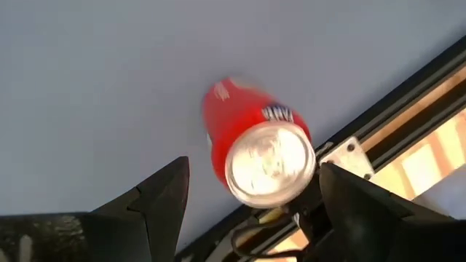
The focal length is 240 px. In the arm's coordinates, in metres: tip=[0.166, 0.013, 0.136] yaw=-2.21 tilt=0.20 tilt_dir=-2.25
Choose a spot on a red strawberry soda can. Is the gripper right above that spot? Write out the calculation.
Red strawberry soda can: pixel (256, 148)
Where the gripper would land: (252, 160)
Offset right in the picture ≈ 0.003 m
Offset up in the picture ≈ 0.006 m
Picture right, in the arm's axes = (cos(yaw), sin(yaw)) = (cos(-2.21), sin(-2.21)) = (-0.597, -0.803)
Picture up, in the arm's axes = (-sin(yaw), cos(yaw)) = (0.803, -0.597)
Move = offset right * picture right + offset up * picture up = 0.003 * (-0.597, -0.803) + 0.006 * (0.803, -0.597) = (0.003, -0.006) m
New position = tip + move = (0.166, 0.013) + (0.003, -0.006) = (0.169, 0.007) m
Length of the move = sqrt(0.003^2 + (-0.006)^2) = 0.007 m
Lined up (within 0.02 m)? 0.007 < 0.02, so yes
